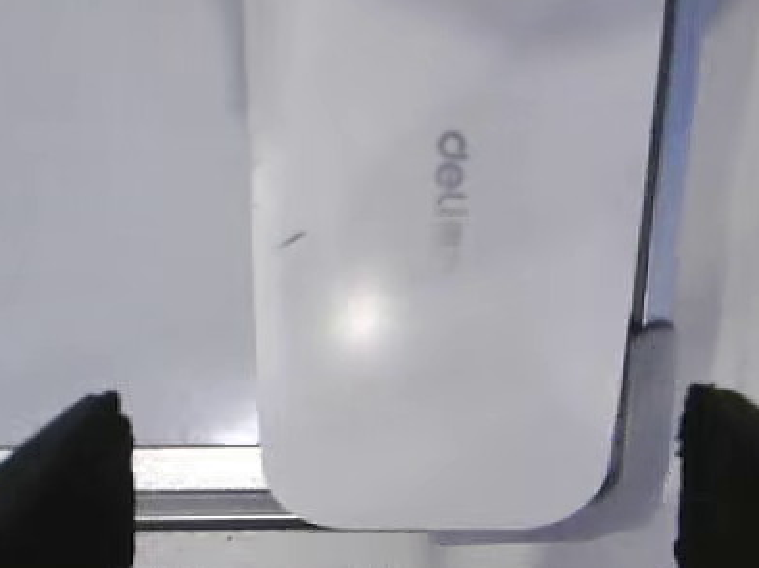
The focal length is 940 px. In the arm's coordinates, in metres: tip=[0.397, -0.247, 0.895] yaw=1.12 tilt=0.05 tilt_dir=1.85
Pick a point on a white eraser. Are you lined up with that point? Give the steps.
White eraser: at (458, 173)
Spot straight below the gripper: (393, 331)
Offset right in the image ≈ 0.011 m
Offset up in the image ≈ 0.026 m
Image right, in the arm's axes = (cos(yaw), sin(yaw)) = (cos(1.12), sin(1.12)) = (0.436, 0.900)
Image up, in the arm's axes = (-sin(yaw), cos(yaw)) = (-0.900, 0.436)
Move = offset right * image right + offset up * image up = 0.011 * (0.436, 0.900) + 0.026 * (-0.900, 0.436) = (-0.019, 0.021) m
New position = tip + move = (0.397, -0.247) + (-0.019, 0.021) = (0.378, -0.226) m
Distance to move = sqrt((-0.019)^2 + 0.021^2) = 0.028 m
Lined up (within 0.02 m)? 0.028 >= 0.02, so no
